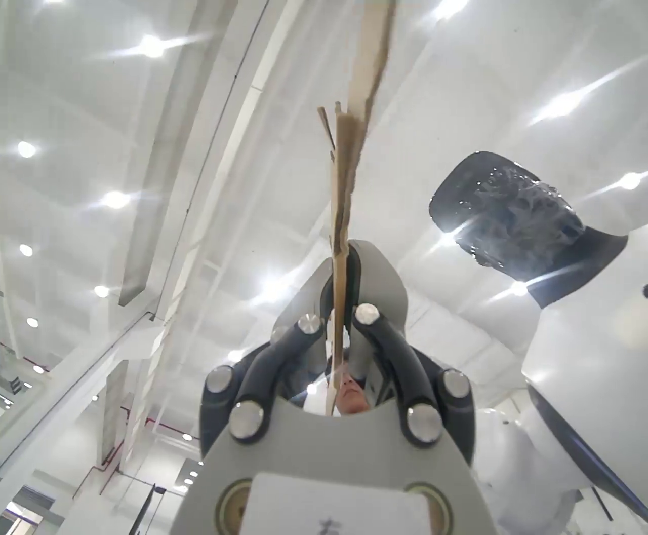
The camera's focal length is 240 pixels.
the spot at 396,301 compared to the spot at 101,223, nearer ... spot at 396,301
sensor-to-spot at 170,199 distance (feet) ... 13.2
the spot at 215,166 minus the spot at 494,105 depth (feet) ... 2.2
measured depth of the spot at 433,255 (feet) ... 13.3
the spot at 103,84 to the spot at 170,199 straight line (feet) ... 5.9
the spot at 103,84 observed depth (feet) ... 8.5
